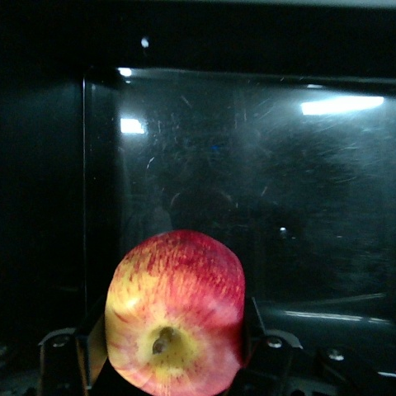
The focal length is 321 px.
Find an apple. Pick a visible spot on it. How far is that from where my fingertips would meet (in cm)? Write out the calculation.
Where the fingertips would meet: pixel (176, 322), depth ≈ 16.4 cm
Apple: pixel (176, 314), depth ≈ 12.5 cm
Forward = object depth − fingertip depth = 12.5 − 16.4 = -3.9 cm
Right of the fingertips ≈ 0.2 cm
Down from the fingertips ≈ -1.8 cm
Straight-line distance = √(forward² + right² + down²) = √((-3.9)² + 0.2² + (-1.8)²) = 4.3 cm
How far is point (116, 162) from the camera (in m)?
0.234
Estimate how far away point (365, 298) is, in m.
0.238
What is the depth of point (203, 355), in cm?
12.9
